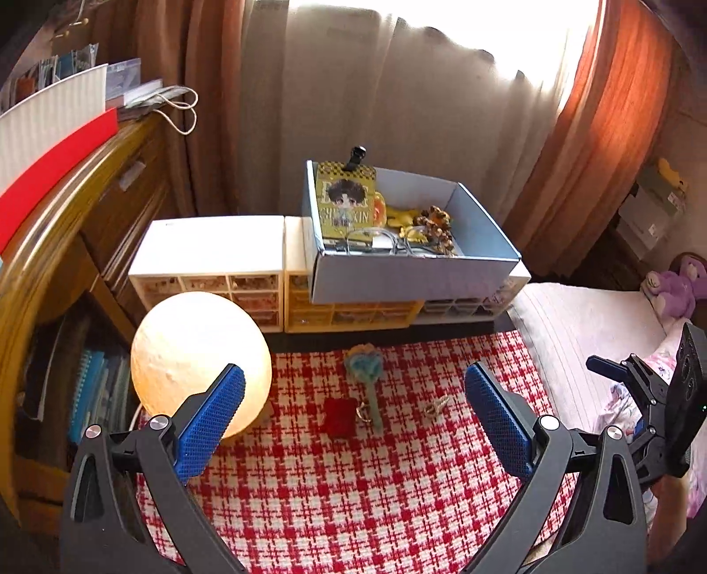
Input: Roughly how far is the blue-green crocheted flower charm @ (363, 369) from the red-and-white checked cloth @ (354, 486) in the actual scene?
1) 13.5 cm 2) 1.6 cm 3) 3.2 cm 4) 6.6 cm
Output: 1
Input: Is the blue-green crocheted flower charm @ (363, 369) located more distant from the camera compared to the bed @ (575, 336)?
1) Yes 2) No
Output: 2
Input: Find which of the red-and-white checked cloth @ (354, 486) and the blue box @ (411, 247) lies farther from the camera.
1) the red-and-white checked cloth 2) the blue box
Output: 2
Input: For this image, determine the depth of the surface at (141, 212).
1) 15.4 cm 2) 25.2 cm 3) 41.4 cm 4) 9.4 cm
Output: 3
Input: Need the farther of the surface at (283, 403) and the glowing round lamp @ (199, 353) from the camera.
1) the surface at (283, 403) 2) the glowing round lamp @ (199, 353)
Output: 1
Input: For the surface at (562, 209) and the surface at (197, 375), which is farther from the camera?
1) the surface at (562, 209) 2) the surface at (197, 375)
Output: 1
